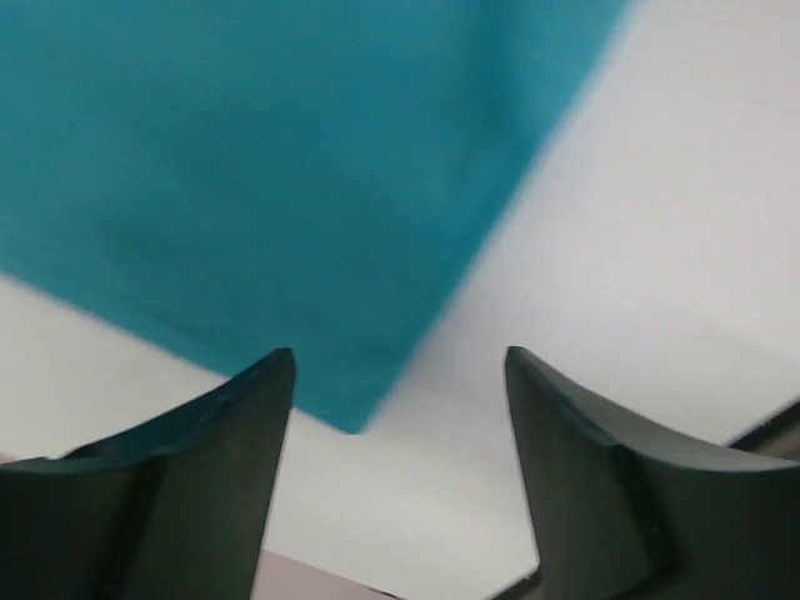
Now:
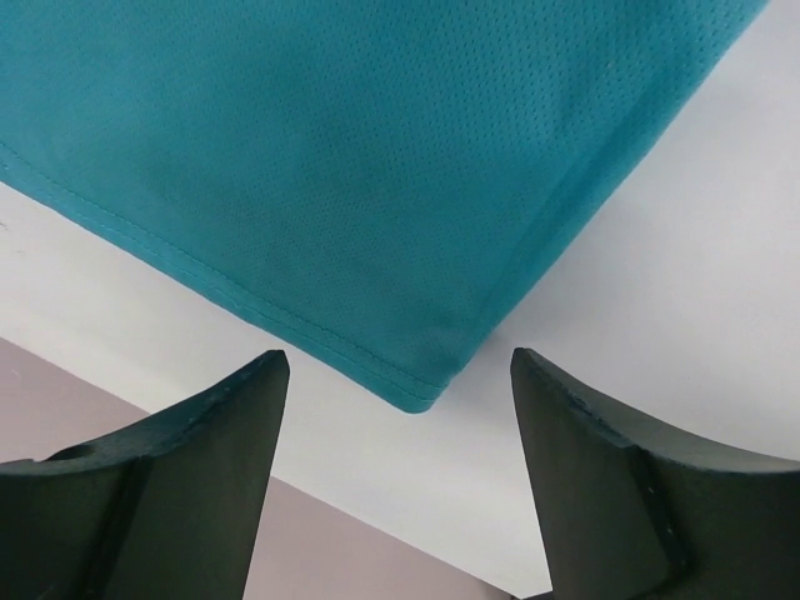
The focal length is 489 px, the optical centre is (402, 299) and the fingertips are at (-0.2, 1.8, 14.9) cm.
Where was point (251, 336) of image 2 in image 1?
[191, 375]
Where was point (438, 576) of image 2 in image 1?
out of view
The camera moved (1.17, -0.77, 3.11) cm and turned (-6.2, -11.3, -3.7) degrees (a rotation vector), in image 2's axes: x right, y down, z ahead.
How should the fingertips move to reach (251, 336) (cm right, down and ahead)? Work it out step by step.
Match in image 1: (191, 375)
Lens distortion: small
Without the rotation = (191, 375) rotated by (6.2, 11.3, 3.7) degrees = (297, 309)
Shift in x = 297 - 251 = 46 px
Pixels from centre = 297 - 402 = -105 px
Depth = (focal length * move right - pixels from centre * move ahead) / shift = (489 * 1.17 - (-105) * 3.11) / 46 = (572.13 - (-326.55)) / 46 = 898.68 / 46 = 19.5 cm
Right of the camera = (x - centre x) * depth / focal length = (251 - 402) * 19.5 / 489 = -6.0 cm
Down from the camera = (y - centre y) * depth / focal length = (336 - 299) * 19.5 / 489 = 1.5 cm
From the fingertips = (right, down, depth) - fingertips = (-6.0, 1.5, 19.5) - (-0.2, 1.8, 14.9) = (-5.8, -0.3, 4.6) cm
If I closed now, would that point be between the fingertips? no
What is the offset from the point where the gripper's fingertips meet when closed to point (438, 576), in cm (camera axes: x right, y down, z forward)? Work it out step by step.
Match in image 1: out of view, so can't triangulate
Depth by eye ~ 33.2 cm
Right of the camera ~ 2.5 cm
Down from the camera ~ 19.1 cm
From the fingertips = (right, down, depth) - fingertips = (2.5, 19.1, 33.2) - (-0.2, 1.8, 14.9) = (2.7, 17.3, 18.3) cm
If I closed now, would that point be between the fingertips? no
